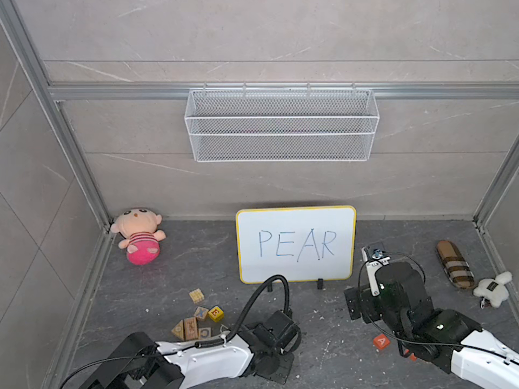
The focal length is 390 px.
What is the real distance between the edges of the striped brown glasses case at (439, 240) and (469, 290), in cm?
16.7
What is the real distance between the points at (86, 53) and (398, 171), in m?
0.844
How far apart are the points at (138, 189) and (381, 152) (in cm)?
71.4
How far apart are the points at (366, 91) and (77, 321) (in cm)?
93.8
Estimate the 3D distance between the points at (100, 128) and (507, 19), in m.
0.981
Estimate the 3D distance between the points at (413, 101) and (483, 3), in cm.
23.6
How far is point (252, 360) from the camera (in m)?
0.651
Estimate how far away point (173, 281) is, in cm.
109.0
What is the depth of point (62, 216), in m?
1.025
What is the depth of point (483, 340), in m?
0.544
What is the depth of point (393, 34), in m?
0.850
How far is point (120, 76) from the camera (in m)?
0.921
